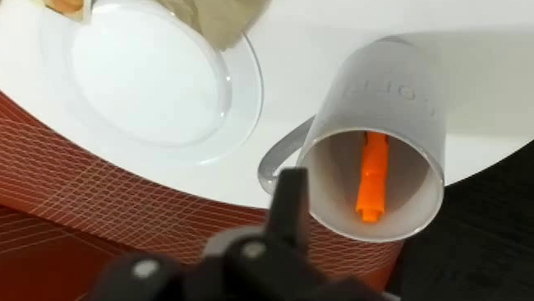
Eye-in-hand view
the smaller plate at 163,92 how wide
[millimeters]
184 mm

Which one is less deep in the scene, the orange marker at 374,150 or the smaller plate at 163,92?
the orange marker

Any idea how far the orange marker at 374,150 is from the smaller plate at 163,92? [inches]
7.7 in

